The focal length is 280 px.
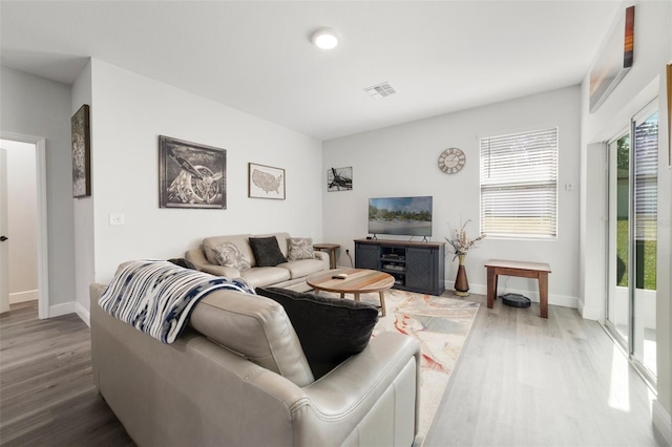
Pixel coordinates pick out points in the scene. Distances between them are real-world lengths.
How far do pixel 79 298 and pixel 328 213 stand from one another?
3.82 meters

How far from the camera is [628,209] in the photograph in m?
2.36

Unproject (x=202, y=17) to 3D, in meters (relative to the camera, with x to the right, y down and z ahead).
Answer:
(-1.02, -1.57, 2.12)

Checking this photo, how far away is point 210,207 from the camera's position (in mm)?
3654

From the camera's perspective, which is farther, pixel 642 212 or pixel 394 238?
pixel 394 238

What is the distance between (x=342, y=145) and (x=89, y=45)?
3.70 metres

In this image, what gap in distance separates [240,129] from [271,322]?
3777 mm

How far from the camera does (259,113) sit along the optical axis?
4160mm

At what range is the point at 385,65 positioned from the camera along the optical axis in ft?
9.30

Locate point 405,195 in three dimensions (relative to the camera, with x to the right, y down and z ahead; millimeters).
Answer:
(1158, -462, 4637)

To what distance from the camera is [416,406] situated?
135 centimetres

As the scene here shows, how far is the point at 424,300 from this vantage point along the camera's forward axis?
3689 millimetres

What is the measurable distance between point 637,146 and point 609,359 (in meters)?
1.69

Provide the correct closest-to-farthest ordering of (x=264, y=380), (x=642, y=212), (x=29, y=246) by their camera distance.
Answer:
1. (x=264, y=380)
2. (x=642, y=212)
3. (x=29, y=246)

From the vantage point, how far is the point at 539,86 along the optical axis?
3.35m

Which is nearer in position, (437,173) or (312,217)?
(437,173)

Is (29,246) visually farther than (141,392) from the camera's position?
Yes

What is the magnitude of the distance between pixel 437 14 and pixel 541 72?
1.70 m

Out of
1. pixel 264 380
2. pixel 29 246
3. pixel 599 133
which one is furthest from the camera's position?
pixel 29 246

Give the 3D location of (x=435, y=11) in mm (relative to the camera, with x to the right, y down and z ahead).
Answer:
(739, -1584, 2082)

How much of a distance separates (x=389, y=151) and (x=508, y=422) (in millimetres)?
4003

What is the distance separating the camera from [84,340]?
2607 mm

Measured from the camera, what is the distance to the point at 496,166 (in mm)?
3922
